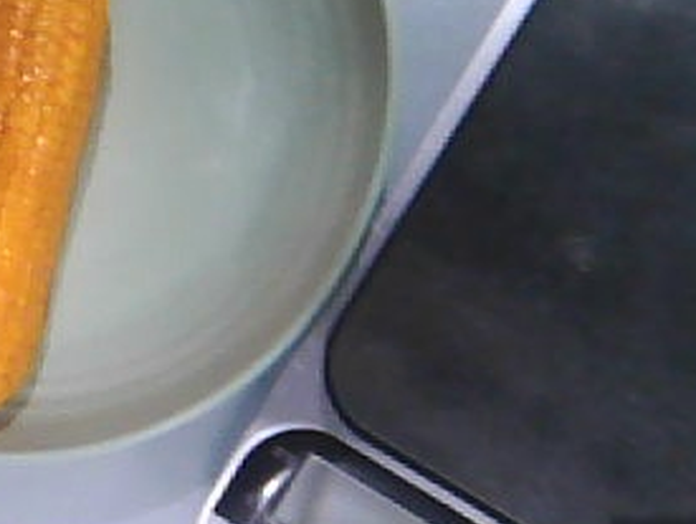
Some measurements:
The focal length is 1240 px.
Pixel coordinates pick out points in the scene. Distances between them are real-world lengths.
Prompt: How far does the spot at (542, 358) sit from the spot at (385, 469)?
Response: Just about 49 mm.

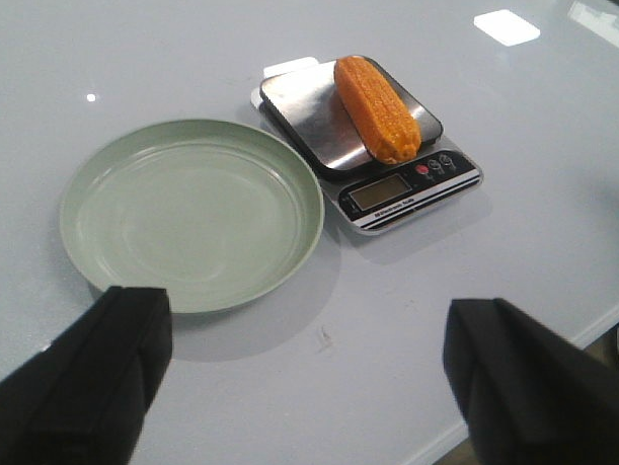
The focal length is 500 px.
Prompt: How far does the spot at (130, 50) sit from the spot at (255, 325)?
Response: Just about 370 mm.

